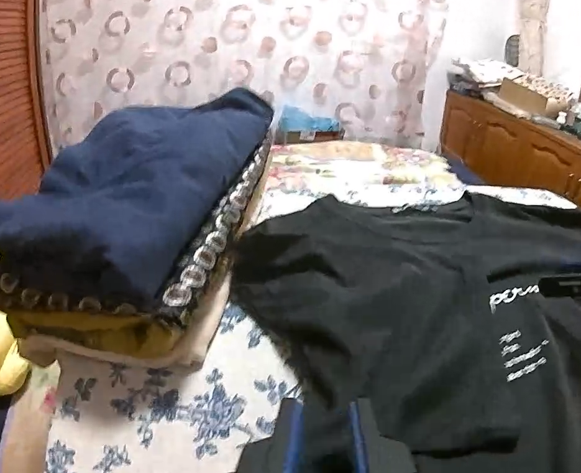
Prompt: Determine whether the spot at pixel (82, 85) or the spot seen at (394, 295) is closer to the camera.
Response: The spot seen at (394, 295).

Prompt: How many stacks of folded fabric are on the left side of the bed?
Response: One stack

Prompt: Depth check: which is nearer the camera, the spot at pixel (211, 35) or the wooden dresser seen at (537, 152)?
Response: The wooden dresser seen at (537, 152).

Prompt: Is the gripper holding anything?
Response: No, the gripper's jaws look empty, just in front of the dark cloth.

Prompt: What's the camera depth reading for the spot at pixel (497, 20)?
Response: Around 1.96 m.

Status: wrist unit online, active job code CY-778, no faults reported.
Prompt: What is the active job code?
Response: The active job code is CY-778.

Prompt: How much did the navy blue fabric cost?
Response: Can't tell from the photo

